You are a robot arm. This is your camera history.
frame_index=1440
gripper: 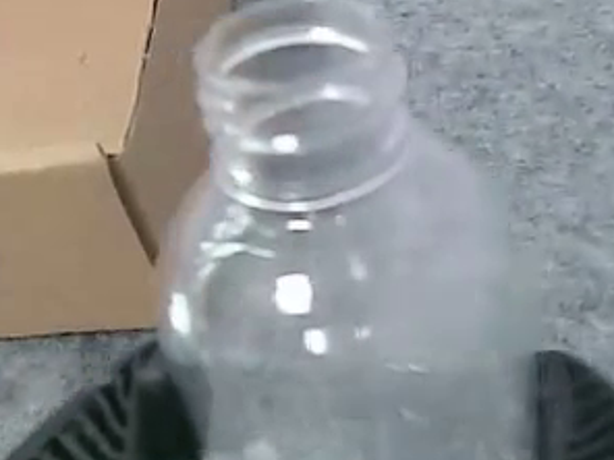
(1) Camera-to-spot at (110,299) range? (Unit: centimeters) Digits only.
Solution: 19.0
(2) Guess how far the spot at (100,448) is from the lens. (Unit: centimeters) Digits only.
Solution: 10.4
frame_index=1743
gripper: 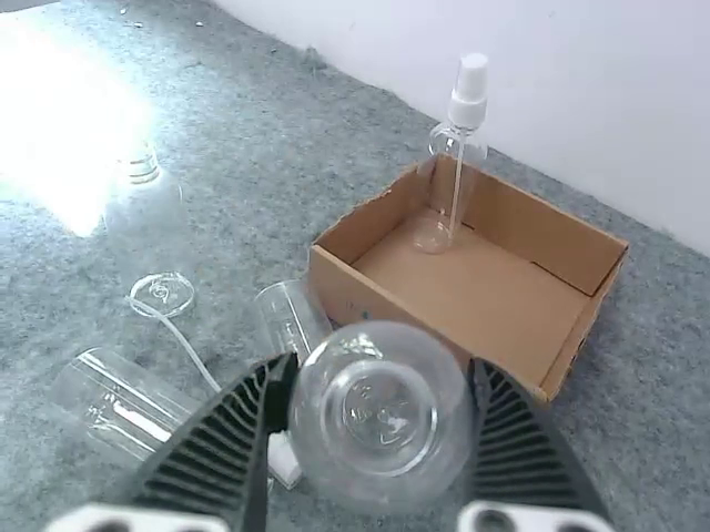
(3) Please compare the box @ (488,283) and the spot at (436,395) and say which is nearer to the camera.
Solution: spot at (436,395)
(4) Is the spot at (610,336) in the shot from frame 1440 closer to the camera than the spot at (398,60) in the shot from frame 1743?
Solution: yes
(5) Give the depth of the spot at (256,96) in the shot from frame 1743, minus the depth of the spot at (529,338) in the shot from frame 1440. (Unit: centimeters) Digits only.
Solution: 32.5
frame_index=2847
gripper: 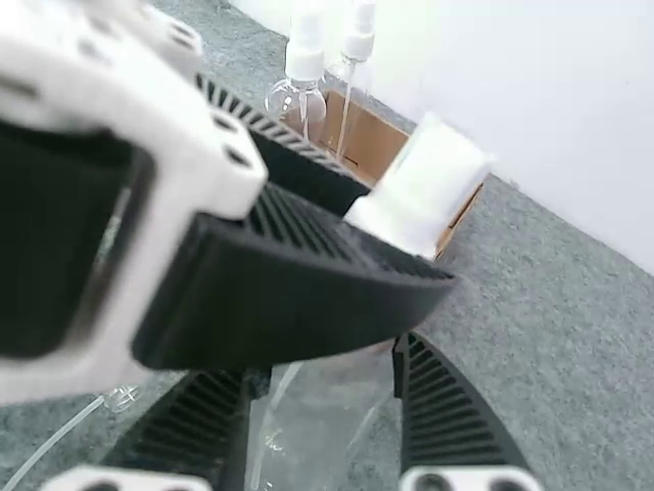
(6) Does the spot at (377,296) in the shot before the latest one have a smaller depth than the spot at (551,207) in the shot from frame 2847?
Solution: yes
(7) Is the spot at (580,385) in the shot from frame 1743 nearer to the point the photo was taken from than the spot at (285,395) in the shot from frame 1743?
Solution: no
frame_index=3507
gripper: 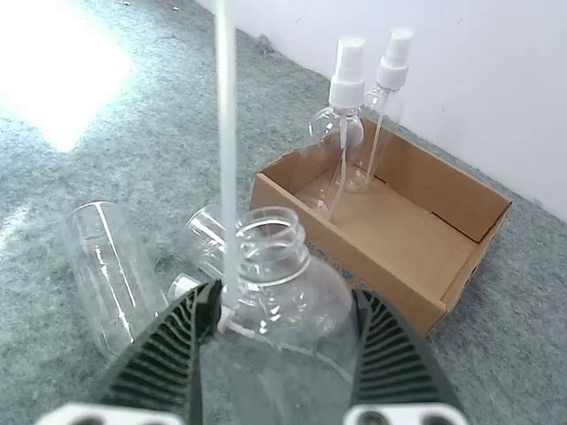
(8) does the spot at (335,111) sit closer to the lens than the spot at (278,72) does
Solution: yes
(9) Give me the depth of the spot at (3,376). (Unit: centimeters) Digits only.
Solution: 20.9
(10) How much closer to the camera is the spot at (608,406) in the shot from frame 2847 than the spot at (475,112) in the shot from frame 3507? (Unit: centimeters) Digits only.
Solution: 12.1
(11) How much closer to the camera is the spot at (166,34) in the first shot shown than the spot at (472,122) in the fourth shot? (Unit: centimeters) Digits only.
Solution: 26.3
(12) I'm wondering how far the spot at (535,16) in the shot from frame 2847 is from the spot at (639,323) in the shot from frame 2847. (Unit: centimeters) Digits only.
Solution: 29.0
